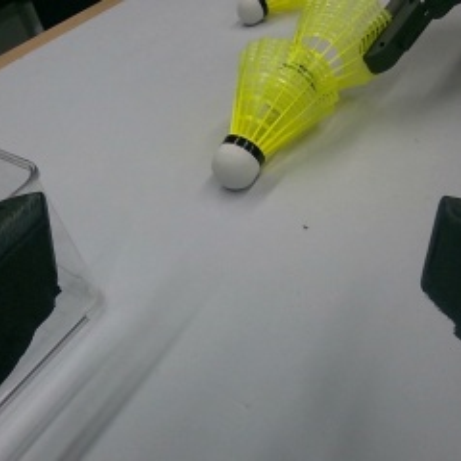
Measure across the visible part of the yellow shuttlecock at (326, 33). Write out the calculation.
True span ≈ 4.5 cm
Edges: (299, 25), (368, 47)
Span in pixels = √((368 - 299)² + (47 - 25)²) = 72 px
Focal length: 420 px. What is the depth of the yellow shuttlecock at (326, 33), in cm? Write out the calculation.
Depth = focal length · true span / span in pixels = 420 · 4.5 / 72 = 26.2 cm
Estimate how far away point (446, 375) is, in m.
0.152
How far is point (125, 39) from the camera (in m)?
0.445
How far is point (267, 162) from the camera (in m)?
0.257
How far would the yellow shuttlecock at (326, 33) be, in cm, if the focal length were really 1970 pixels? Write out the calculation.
Depth = focal length · true span / span in pixels = 1970 · 4.5 / 72 = 123.1 cm
